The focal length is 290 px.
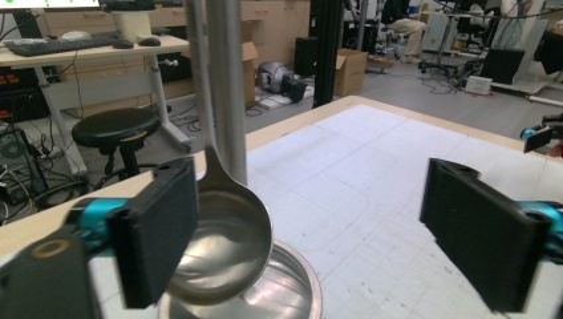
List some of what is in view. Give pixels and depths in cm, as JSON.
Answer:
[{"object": "bowl", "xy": [295, 287], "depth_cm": 27.5}]

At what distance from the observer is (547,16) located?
126.33 inches

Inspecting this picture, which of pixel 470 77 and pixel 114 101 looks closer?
pixel 114 101

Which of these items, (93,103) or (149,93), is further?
(149,93)

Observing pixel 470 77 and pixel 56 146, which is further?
pixel 470 77

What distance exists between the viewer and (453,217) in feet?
0.268

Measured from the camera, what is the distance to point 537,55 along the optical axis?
3.444m

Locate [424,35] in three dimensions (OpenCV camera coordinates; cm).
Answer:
(210.6, -183.7, 423.1)

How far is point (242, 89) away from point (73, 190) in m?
1.639

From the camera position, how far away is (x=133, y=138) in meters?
1.056

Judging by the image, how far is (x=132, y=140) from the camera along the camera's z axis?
1.056 meters

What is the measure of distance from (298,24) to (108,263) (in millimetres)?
3405

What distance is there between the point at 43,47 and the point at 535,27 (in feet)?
14.155

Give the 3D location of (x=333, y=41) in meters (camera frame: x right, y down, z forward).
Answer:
(0.299, -0.674, 1.648)

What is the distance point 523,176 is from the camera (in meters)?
0.466

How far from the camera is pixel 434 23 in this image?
4.101m

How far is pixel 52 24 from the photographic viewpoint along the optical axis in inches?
73.32

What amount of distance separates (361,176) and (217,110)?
33.0cm
